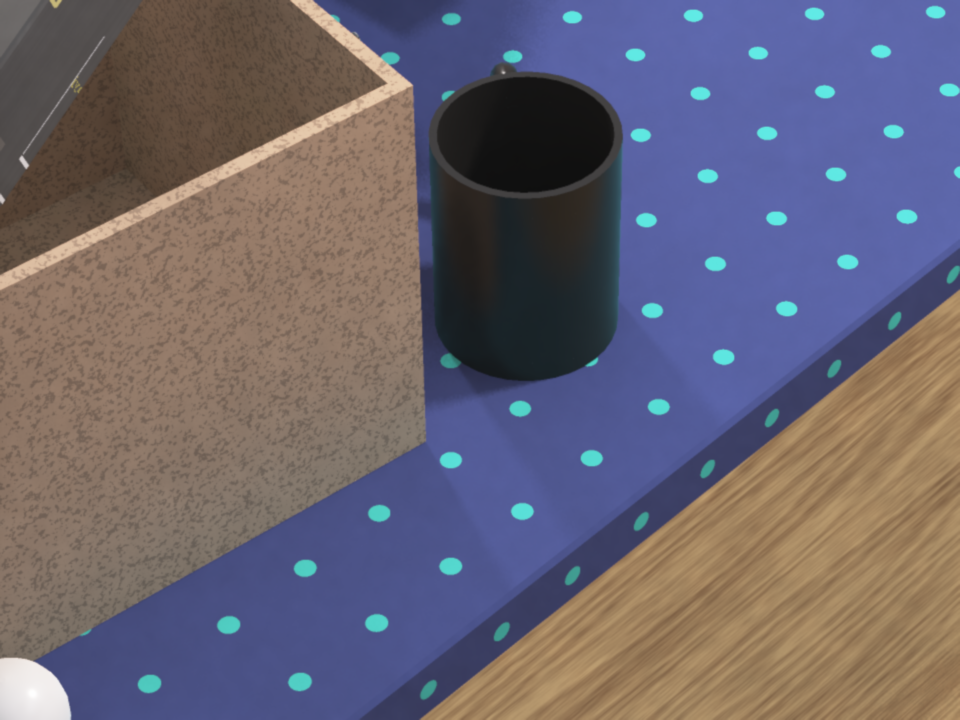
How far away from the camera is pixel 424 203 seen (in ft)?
3.989

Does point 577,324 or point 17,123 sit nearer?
point 17,123

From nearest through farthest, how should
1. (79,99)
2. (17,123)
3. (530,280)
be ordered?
(17,123) → (530,280) → (79,99)

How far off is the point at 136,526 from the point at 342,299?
10.5 cm

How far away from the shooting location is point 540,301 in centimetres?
111.5

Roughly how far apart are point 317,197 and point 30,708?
0.191 m

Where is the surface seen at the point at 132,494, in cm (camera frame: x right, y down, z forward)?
(-11.8, 4.6, 103.2)

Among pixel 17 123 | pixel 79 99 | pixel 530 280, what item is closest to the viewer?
pixel 17 123

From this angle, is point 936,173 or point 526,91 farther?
point 936,173

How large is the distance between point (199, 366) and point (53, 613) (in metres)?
0.103

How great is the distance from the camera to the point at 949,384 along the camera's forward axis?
2187 mm

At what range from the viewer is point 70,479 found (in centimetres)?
100.8

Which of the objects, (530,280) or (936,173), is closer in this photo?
(530,280)

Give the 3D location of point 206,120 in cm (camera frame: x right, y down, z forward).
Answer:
(-10.2, -9.0, 114.0)

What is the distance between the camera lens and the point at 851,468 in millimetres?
2130

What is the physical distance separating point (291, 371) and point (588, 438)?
13.1 cm

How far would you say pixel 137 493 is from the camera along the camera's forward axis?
1034mm

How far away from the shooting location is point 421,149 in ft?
4.065

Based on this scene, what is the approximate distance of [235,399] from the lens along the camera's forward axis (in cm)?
103.8

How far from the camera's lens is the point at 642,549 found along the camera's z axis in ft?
6.821

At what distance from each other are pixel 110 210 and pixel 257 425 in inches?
7.47

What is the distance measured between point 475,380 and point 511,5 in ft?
0.743

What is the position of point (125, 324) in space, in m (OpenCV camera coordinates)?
(-0.114, -0.011, 0.981)
